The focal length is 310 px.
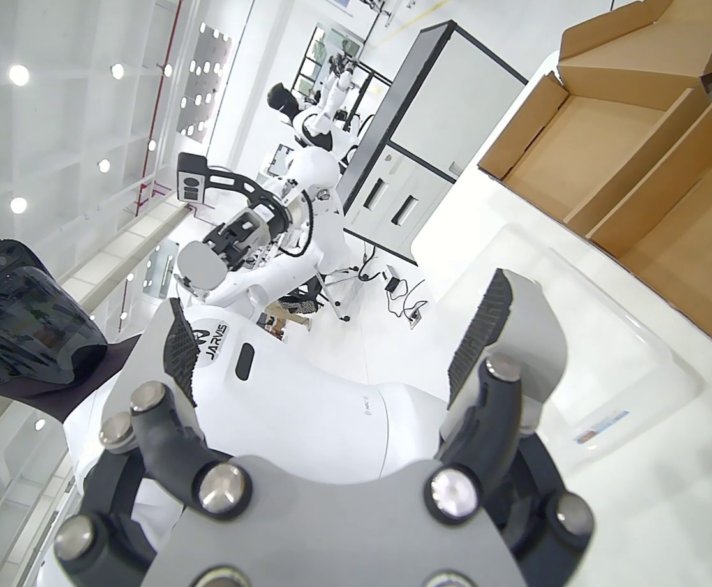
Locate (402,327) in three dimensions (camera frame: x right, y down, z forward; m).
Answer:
(0.322, 0.264, 2.341)

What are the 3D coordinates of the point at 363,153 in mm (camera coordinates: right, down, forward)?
(17, -503, 1092)

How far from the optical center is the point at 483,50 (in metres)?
0.871

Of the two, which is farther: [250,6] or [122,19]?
[250,6]

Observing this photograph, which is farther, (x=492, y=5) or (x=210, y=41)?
(x=210, y=41)

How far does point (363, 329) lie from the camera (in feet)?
9.873

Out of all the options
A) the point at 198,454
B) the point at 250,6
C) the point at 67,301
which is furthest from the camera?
the point at 250,6

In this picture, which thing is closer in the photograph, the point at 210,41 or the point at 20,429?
the point at 20,429

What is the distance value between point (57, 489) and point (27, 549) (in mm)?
777

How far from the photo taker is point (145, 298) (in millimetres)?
5072

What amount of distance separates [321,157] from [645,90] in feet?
1.586

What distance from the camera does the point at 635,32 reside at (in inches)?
19.80

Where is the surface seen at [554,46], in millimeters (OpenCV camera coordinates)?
(1221, -1512, 1772)

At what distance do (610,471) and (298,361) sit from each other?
0.442m

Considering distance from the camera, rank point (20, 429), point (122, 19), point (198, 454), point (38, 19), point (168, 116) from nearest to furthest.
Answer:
point (198, 454) → point (38, 19) → point (122, 19) → point (20, 429) → point (168, 116)

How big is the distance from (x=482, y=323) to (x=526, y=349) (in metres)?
0.016

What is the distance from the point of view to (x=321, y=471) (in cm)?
42.7

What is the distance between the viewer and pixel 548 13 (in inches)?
75.66

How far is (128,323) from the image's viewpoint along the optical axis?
5.054 meters

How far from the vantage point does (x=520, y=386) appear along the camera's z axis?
7.4 cm

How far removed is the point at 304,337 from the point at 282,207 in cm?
416.1

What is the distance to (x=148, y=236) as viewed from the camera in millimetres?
4540

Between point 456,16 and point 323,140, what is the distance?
10.142ft
